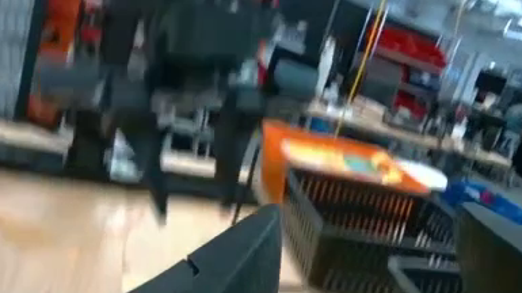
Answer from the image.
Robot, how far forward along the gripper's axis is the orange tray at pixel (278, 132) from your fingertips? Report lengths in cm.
In the pointing direction, the distance still to close between the jaws and the orange tray at pixel (278, 132) is 35.0cm.
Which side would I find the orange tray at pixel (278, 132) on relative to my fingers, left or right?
Relative to the gripper, the orange tray at pixel (278, 132) is on the left.
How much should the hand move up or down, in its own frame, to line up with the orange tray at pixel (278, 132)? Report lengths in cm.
The gripper's vertical error to the orange tray at pixel (278, 132), expressed in its own frame, is 9.4cm down.
